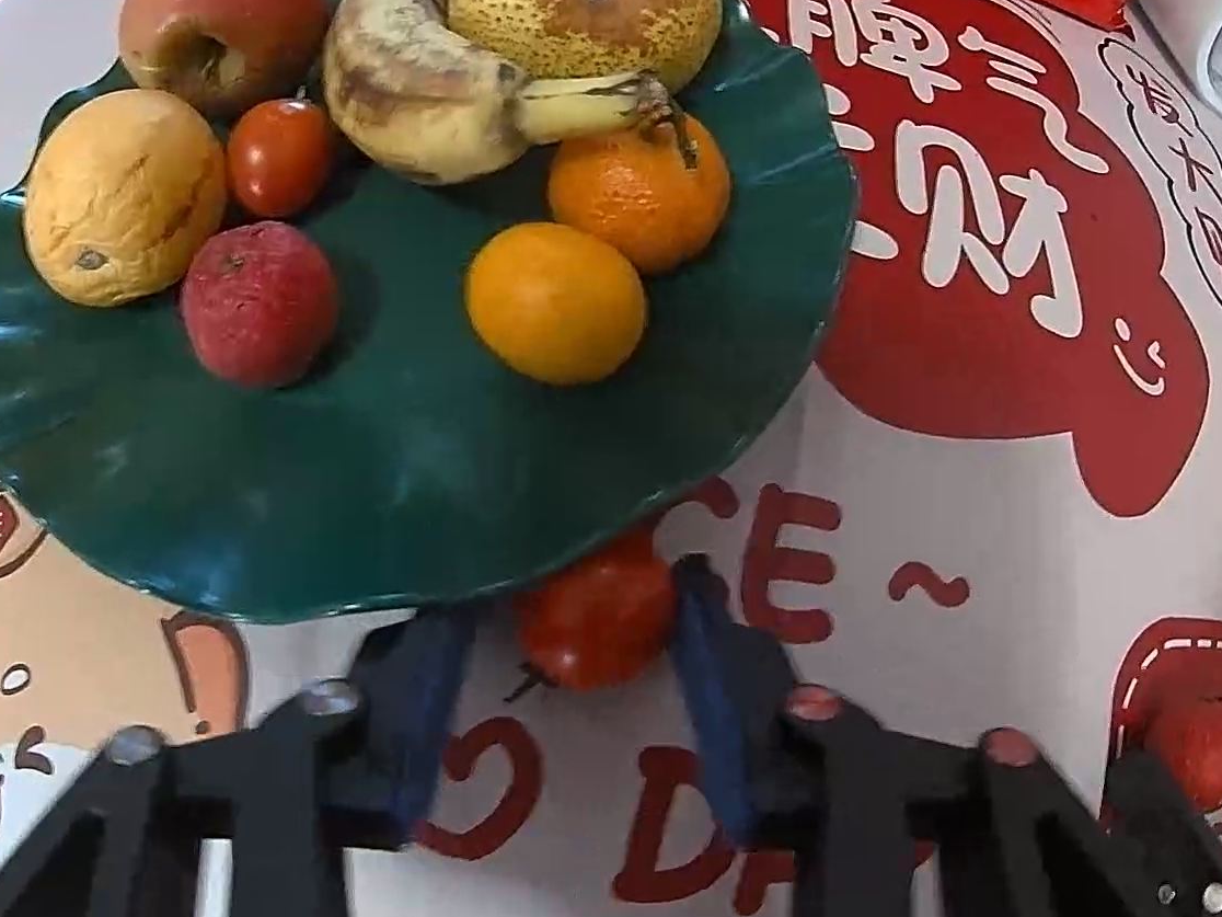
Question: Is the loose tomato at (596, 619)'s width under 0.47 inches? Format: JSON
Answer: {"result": false}

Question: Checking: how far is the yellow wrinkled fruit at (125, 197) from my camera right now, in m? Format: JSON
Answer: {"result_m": 0.118}

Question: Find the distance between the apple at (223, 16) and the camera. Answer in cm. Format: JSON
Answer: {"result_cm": 14.3}

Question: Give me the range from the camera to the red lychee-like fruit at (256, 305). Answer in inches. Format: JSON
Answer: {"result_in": 4.8}

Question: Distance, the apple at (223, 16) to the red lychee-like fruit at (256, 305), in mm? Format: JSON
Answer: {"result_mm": 93}

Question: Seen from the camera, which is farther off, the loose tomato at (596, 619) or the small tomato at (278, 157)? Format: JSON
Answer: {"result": "small tomato"}

